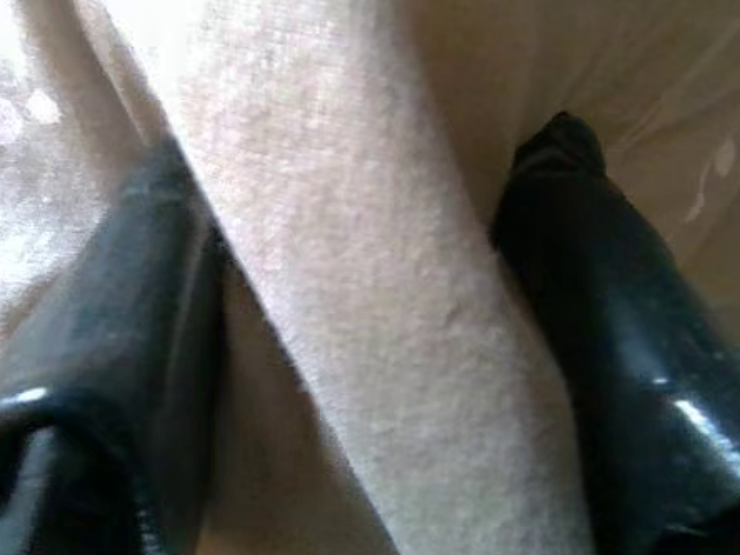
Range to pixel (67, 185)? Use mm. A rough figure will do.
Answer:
79 mm
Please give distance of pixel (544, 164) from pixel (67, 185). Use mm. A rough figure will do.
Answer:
56 mm
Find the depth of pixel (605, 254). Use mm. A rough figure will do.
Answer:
62 mm
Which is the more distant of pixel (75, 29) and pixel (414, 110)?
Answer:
pixel (75, 29)
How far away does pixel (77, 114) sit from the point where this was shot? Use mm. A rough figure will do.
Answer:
78 mm
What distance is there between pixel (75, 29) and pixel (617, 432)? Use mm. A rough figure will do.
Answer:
72 mm
